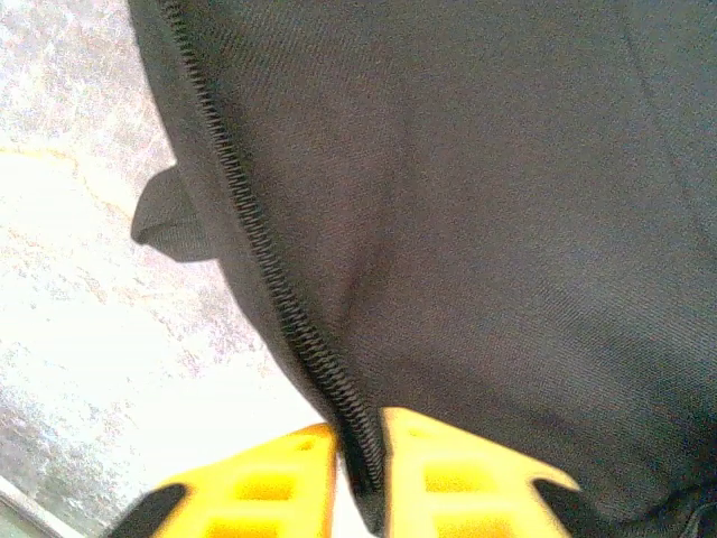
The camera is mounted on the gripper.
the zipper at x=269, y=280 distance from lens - 84mm
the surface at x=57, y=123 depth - 187mm
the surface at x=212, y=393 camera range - 208mm
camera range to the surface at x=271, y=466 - 70mm
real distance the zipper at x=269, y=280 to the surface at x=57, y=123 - 165mm
